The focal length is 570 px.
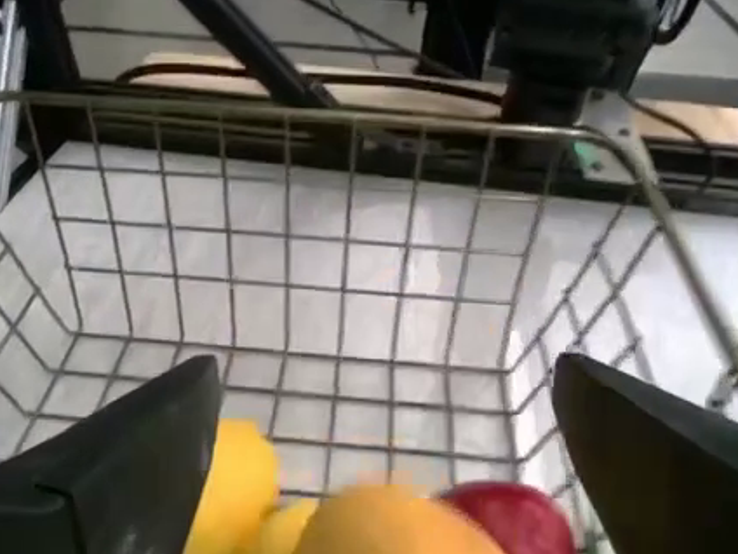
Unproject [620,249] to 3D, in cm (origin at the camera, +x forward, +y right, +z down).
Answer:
(37.0, 15.9, -1.7)

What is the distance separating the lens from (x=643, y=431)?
3.22 inches

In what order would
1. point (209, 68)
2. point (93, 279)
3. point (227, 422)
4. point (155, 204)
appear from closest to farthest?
point (227, 422), point (93, 279), point (155, 204), point (209, 68)

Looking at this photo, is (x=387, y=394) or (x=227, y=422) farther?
(x=387, y=394)

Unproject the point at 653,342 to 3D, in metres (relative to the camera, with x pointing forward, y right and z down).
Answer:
(0.316, 0.154, 0.036)

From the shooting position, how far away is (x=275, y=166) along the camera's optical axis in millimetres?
412

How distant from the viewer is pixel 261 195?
1.276ft

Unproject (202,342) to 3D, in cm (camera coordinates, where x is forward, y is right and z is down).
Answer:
(29.8, -8.9, 3.5)

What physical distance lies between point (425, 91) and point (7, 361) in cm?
35.1

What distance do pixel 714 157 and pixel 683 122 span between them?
0.041 metres

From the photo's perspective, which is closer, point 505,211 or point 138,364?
point 138,364

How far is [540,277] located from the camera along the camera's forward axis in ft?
1.139

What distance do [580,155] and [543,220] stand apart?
6.0 centimetres

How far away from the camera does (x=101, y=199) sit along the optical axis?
37.4cm

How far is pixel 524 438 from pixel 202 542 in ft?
0.510

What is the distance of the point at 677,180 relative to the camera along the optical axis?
1.334 feet

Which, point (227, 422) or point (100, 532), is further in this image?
point (227, 422)

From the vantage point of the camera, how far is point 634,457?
84 mm

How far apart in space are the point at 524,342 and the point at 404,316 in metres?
0.066

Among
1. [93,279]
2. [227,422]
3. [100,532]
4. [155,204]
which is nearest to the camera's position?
[100,532]

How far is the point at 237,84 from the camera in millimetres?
441

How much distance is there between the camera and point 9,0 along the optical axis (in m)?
0.322

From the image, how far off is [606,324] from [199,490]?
0.919 feet
